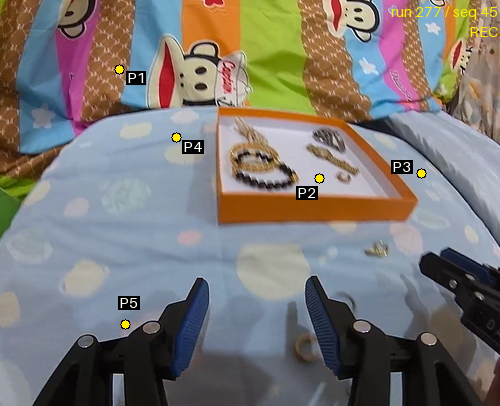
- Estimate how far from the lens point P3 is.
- 33.1 cm.
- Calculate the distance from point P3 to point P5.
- 45.4 cm.
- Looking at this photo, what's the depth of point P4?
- 30.3 cm.
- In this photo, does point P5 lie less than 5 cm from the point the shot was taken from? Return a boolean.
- False
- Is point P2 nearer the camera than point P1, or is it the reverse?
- Point P2.
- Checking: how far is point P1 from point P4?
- 28.5 cm.
